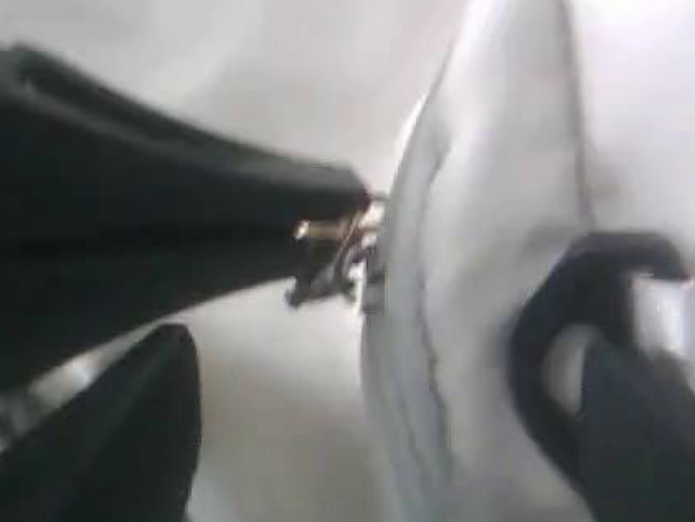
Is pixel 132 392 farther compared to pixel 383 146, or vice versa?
pixel 383 146

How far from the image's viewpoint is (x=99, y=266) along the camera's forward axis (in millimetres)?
113

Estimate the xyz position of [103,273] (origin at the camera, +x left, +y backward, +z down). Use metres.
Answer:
(0.033, -0.113, 0.001)

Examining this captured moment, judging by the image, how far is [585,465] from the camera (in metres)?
0.12

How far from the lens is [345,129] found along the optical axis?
24.4 cm

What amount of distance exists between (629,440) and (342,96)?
16.3cm

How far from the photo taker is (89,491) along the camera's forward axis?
8.4 centimetres

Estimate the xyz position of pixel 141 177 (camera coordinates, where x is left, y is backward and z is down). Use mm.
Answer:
(27, -109, -11)

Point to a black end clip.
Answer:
[590,286]

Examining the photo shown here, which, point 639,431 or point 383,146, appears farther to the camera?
point 383,146

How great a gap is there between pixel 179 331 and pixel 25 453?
0.03 meters

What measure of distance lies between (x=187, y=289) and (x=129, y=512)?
0.102 ft

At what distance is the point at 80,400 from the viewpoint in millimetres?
96

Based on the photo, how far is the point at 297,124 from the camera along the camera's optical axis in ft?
0.81

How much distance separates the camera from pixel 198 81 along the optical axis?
0.835 feet

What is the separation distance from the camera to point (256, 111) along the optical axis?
250mm
